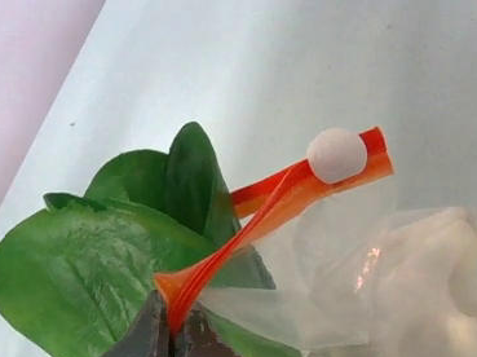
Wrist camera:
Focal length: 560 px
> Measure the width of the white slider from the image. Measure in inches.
0.6 in
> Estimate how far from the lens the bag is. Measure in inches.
12.5 in
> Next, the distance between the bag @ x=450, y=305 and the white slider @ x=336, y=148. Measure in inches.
8.3 in
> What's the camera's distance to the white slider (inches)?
6.0 in
